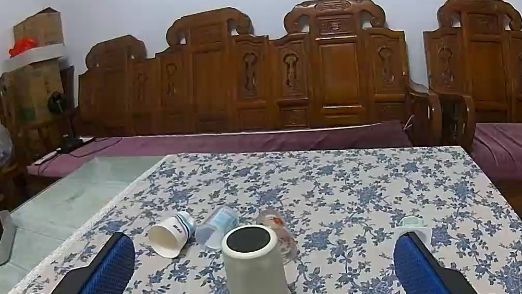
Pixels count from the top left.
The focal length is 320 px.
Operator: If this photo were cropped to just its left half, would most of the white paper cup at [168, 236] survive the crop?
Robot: Yes.
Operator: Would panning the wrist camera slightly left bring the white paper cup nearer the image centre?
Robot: Yes.
